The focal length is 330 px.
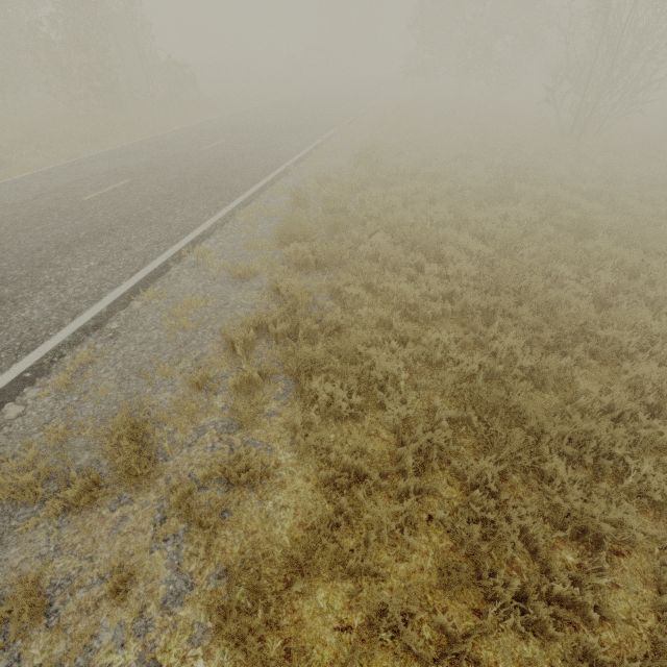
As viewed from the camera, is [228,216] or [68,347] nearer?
[68,347]

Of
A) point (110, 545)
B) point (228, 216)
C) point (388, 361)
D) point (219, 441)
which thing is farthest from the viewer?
point (228, 216)

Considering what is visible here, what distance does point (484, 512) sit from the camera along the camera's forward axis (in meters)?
3.48

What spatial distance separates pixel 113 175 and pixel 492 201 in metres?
11.8

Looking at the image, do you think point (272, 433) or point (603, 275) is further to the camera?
point (603, 275)

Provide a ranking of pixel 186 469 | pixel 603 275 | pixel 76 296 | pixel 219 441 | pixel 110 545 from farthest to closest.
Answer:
1. pixel 603 275
2. pixel 76 296
3. pixel 219 441
4. pixel 186 469
5. pixel 110 545

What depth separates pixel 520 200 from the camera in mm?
10586

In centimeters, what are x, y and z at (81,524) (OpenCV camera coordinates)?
(-244, 186, 324)

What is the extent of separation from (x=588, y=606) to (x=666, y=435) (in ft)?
6.96

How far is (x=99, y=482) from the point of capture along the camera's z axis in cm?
350

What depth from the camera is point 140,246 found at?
7094mm

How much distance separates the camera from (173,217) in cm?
826

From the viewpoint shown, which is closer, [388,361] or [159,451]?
[159,451]

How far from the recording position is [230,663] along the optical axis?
266 cm

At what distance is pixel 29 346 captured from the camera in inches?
189

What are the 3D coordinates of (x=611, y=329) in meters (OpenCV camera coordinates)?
(4.41, -0.06, 5.30)

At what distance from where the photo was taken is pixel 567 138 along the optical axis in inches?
663

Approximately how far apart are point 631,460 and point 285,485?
12.7 feet

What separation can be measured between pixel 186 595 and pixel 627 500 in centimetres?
470

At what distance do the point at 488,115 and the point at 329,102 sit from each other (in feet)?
36.3

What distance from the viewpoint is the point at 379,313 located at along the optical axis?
19.1 ft

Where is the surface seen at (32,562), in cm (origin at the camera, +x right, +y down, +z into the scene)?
(-270, 205, 299)

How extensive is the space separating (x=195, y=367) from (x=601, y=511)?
16.2 ft
